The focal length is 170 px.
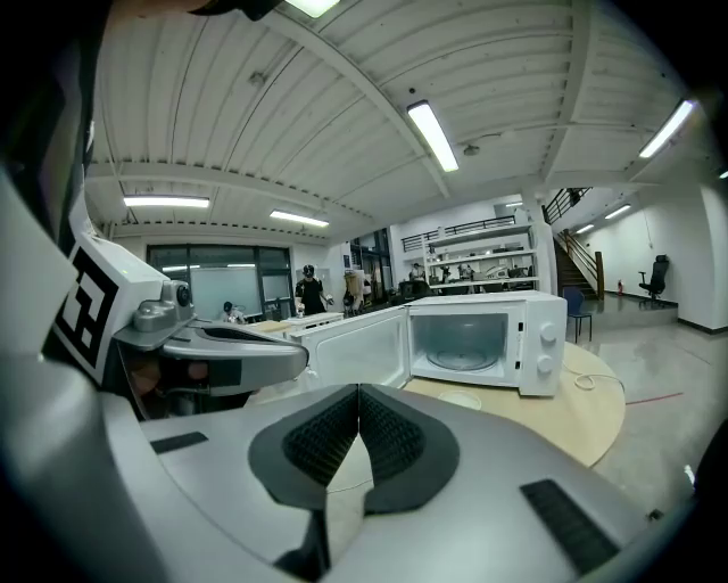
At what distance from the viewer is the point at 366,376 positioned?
16.26 inches

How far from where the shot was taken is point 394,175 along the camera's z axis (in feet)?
8.238

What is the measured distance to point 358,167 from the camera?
223.7 cm

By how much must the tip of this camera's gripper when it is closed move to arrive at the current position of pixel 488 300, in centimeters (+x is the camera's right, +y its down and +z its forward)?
(35.1, -5.0, 29.4)

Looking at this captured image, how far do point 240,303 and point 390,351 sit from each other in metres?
4.440

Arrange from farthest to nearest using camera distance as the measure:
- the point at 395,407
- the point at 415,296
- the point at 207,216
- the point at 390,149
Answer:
the point at 207,216 > the point at 390,149 > the point at 415,296 > the point at 395,407

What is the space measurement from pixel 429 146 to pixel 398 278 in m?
4.097

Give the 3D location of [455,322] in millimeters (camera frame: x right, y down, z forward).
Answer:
(409, 103, 683)

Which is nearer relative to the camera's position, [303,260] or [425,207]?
[425,207]

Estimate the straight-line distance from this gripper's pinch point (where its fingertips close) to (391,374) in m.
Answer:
0.433

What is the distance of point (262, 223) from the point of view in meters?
3.552

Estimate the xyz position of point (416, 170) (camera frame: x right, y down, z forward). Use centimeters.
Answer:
(92.3, -210.9, 236.1)

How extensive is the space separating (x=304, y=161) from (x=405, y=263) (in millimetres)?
4302

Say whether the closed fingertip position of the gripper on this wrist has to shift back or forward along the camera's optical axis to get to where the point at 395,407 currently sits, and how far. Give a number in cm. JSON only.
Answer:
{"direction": "back", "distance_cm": 3.1}

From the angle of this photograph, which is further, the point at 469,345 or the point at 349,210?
the point at 349,210

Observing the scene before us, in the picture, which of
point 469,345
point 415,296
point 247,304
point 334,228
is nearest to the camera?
point 469,345

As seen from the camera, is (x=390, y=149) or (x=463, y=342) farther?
(x=390, y=149)

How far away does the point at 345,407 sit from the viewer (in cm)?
9.0

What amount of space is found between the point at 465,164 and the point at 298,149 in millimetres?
2529

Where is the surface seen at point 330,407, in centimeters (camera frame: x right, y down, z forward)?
(-1.5, 5.5, 7.9)

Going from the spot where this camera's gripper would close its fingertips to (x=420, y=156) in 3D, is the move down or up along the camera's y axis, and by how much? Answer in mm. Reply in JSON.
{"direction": "up", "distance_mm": 1897}

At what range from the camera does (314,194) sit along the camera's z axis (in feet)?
9.138

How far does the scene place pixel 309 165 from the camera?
2.030 meters

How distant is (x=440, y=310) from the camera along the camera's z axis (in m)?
0.471

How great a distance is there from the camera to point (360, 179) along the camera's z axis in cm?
253.2

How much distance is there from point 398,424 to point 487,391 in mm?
518

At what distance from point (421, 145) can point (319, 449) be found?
2.601m
